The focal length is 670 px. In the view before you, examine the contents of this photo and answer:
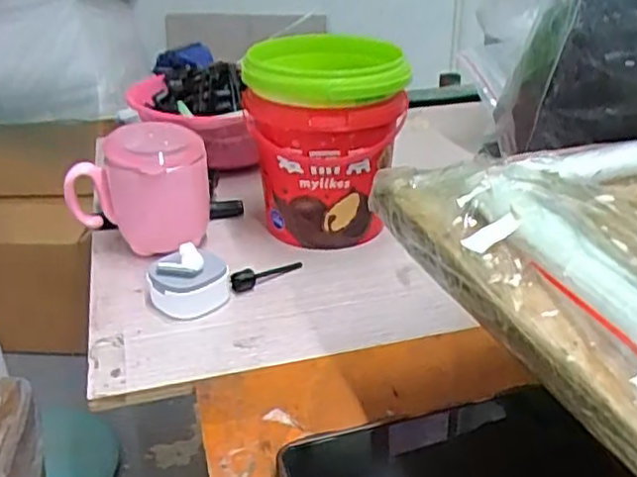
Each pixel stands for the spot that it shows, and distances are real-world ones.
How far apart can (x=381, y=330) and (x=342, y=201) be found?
0.400 feet

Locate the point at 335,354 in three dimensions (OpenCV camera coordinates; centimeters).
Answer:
(1.1, 7.7, 44.3)

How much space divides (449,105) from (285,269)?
49.4 cm

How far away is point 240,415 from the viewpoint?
393 mm

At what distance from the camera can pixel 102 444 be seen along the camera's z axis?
1.313 m

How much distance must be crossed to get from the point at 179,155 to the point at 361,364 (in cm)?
21.6

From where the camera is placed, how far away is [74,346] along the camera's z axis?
1562mm

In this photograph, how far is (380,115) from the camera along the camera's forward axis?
0.519 metres

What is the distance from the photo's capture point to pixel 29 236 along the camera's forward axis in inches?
67.75

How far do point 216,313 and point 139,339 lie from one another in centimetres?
5.6

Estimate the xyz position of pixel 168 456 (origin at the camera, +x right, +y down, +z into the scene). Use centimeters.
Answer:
(-29.4, 42.9, 132.6)

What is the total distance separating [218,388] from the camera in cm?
41.7

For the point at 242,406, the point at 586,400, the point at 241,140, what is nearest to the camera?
the point at 586,400

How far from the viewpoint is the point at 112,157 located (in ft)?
1.699

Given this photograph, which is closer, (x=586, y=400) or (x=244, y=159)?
(x=586, y=400)

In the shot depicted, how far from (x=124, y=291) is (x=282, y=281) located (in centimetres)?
12.1

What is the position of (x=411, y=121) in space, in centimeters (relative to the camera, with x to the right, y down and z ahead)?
(11.6, -14.6, 83.2)

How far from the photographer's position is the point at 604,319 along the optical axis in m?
0.225

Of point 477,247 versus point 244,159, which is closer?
point 477,247

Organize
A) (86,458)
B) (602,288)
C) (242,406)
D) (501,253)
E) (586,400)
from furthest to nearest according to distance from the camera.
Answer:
(86,458) > (242,406) > (501,253) > (602,288) > (586,400)

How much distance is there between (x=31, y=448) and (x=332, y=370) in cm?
45.9

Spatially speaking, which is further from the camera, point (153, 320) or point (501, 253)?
point (153, 320)

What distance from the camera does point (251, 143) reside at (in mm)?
684
